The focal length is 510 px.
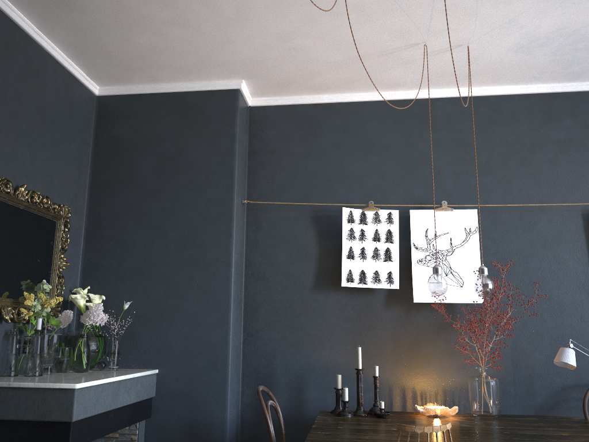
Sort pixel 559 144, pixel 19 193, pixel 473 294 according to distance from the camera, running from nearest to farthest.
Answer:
pixel 19 193 → pixel 473 294 → pixel 559 144

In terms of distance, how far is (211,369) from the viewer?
10.9 feet

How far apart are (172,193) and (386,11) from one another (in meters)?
1.83

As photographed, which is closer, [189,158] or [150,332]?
[150,332]

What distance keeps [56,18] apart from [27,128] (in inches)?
26.0

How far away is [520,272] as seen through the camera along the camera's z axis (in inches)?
138

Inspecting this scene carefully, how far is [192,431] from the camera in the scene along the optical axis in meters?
3.26

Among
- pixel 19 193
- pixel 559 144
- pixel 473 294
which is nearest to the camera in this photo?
pixel 19 193

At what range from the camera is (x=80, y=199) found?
3591 mm

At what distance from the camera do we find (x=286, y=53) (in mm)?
3330

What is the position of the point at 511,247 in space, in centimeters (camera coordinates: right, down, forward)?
(150, 12, 354)

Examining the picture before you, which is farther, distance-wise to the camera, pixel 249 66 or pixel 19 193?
pixel 249 66

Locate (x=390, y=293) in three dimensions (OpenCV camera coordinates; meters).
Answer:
(0.67, 0.45, 3.57)

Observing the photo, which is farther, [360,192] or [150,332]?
[360,192]

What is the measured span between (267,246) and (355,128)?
1109mm

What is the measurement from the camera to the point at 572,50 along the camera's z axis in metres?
3.27

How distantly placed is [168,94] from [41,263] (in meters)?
1.50

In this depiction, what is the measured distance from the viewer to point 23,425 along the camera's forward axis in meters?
2.42

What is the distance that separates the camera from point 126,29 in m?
3.07

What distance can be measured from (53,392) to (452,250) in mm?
2544

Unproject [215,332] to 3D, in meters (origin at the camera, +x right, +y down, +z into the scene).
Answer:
(-0.52, 0.68, 3.37)

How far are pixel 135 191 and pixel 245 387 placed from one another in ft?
5.22

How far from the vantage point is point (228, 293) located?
134 inches
